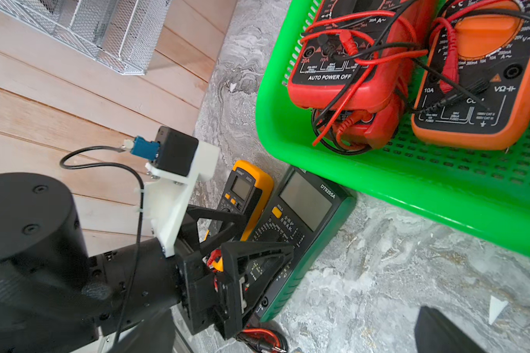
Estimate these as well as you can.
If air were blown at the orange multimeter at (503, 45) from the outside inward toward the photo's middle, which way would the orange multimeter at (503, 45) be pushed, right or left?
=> left
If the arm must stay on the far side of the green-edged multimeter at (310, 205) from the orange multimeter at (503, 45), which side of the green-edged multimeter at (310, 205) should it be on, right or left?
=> left
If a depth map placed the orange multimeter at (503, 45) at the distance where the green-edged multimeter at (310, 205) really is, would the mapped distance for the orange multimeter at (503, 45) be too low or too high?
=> too high
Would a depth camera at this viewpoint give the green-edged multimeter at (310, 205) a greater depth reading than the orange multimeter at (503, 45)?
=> yes
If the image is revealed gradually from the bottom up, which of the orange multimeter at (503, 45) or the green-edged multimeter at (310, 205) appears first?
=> the green-edged multimeter
